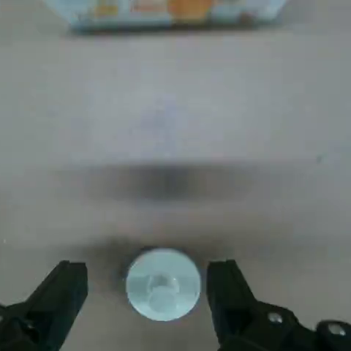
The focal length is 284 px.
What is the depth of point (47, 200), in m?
0.230
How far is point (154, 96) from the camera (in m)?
0.219
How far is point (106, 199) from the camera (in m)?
0.229
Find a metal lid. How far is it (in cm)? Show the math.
Pixel: (162, 285)
Edge pixels: (125, 285), (201, 285)
Apparent size = 201 − 125 = 76 px
Physical size ≈ 6.2 cm
Depth = focal length × physical size ÷ apparent size = 284 × 6.2 ÷ 76 = 23.2 cm
